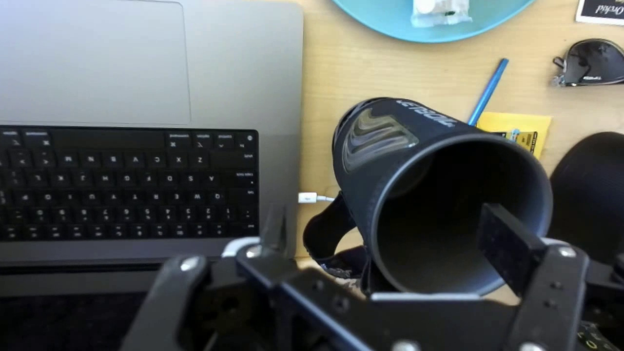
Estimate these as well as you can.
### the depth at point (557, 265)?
Approximately 4.1 inches.

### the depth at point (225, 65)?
Approximately 11.9 inches.

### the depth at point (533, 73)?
Approximately 13.7 inches.

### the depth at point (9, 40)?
Approximately 11.3 inches.

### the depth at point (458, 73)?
Approximately 13.4 inches.

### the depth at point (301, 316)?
Approximately 3.4 inches.

